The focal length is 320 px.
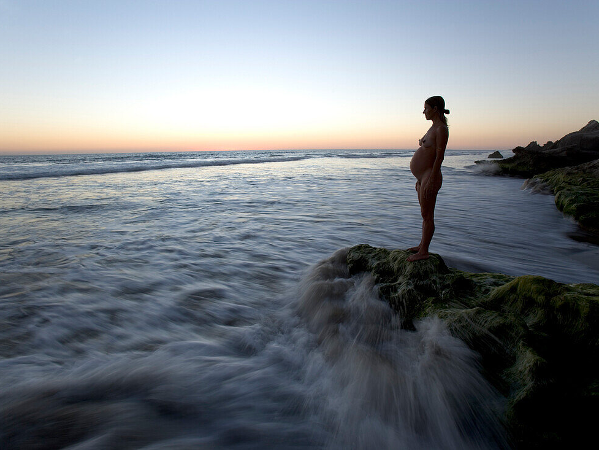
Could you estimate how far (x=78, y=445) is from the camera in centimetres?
212

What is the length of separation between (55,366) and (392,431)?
2912mm

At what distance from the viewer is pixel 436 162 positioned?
3.49 meters

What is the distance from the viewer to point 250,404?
2592 millimetres

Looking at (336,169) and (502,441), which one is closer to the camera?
(502,441)

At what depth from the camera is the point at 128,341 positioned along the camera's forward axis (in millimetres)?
3321

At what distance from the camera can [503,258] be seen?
5703mm

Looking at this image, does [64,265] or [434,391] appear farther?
[64,265]

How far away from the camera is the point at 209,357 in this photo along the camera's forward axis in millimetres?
3090

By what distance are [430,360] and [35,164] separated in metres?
44.9

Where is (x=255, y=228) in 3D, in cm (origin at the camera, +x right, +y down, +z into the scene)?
(-109, 9, 802)

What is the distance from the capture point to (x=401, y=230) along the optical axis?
774 cm

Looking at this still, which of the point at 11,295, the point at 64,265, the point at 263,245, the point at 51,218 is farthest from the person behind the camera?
the point at 51,218

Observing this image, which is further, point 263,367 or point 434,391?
point 263,367

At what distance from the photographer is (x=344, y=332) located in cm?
326

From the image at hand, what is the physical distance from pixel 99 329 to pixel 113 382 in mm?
986

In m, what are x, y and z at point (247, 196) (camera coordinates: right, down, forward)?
(-2.25, -1.24, 13.77)

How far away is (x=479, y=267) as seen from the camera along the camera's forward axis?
5160 millimetres

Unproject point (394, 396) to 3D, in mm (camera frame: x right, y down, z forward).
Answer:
(729, 1318, 2467)

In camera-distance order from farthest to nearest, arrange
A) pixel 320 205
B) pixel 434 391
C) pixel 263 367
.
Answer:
pixel 320 205 → pixel 263 367 → pixel 434 391

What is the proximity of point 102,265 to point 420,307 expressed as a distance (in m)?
4.87

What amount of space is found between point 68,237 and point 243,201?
6.44 metres

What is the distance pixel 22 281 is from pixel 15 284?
0.11 m
